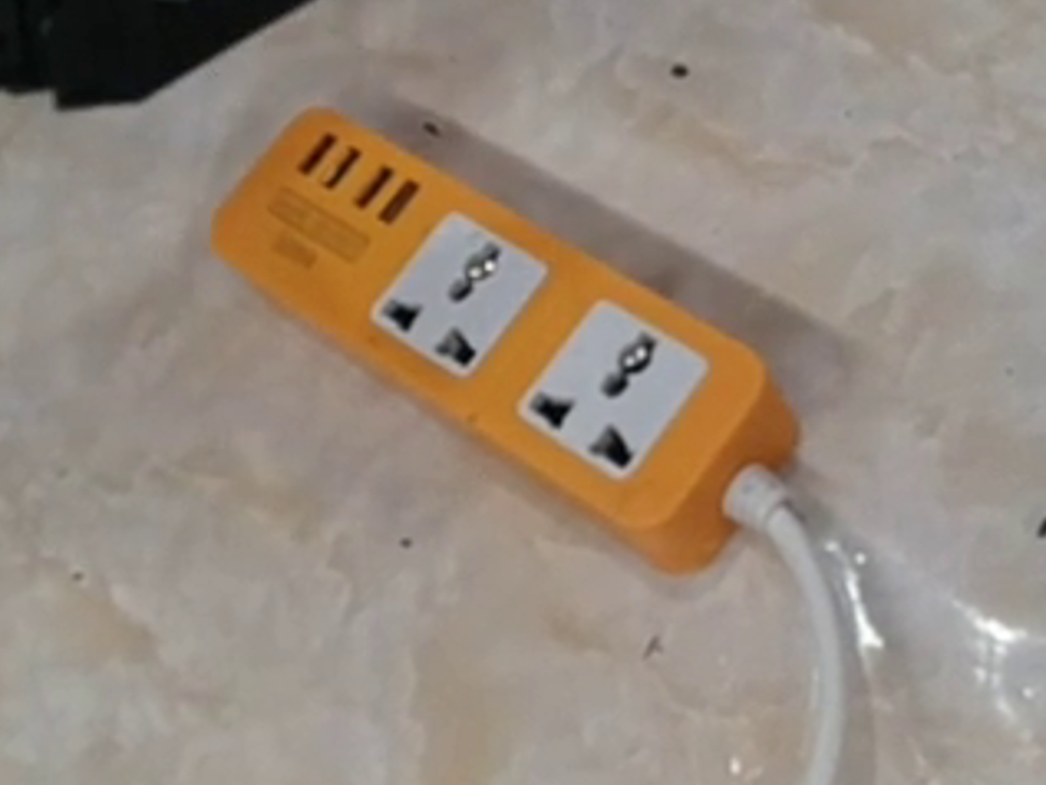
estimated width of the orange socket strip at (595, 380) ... 5 cm
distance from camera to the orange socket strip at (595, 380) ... 38 cm
